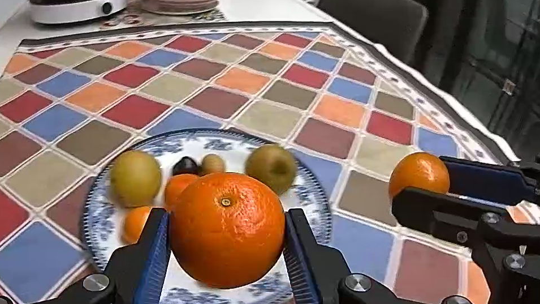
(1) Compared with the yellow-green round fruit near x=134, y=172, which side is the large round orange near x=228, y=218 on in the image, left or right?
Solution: right
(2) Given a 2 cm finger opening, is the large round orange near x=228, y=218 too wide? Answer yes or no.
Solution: yes
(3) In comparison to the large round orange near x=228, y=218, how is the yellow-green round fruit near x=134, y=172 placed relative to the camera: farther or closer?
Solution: farther
